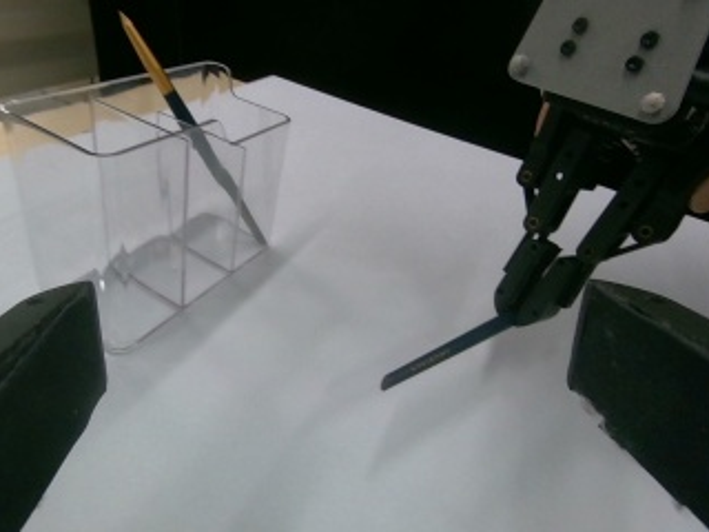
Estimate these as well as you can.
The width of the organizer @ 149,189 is 130 millimeters.
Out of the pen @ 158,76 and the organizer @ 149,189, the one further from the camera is the pen.
